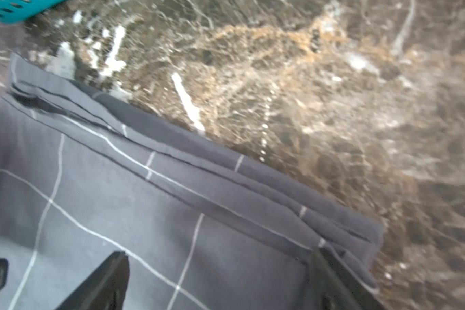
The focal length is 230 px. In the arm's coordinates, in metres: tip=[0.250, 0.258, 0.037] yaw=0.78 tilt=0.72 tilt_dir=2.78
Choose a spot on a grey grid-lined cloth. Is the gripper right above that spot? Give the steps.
Grey grid-lined cloth: pixel (93, 179)
Where the gripper would land: (233, 249)
Gap right in the image: about -0.090 m
Gap up in the image: about 0.033 m
Image right, in the arm's axes = (cos(yaw), sin(yaw)) = (cos(0.78), sin(0.78)) = (0.711, 0.703)
Image up, in the arm's axes = (-sin(yaw), cos(yaw)) = (-0.703, 0.711)
Move = gap right * image right + gap up * image up = -0.090 * (0.711, 0.703) + 0.033 * (-0.703, 0.711) = (-0.087, -0.040) m
New position = tip + move = (0.250, 0.258) + (-0.087, -0.040) = (0.163, 0.218) m
Distance to move = sqrt((-0.087)^2 + (-0.040)^2) = 0.096 m
Lined up (within 0.02 m)? 0.096 >= 0.02, so no
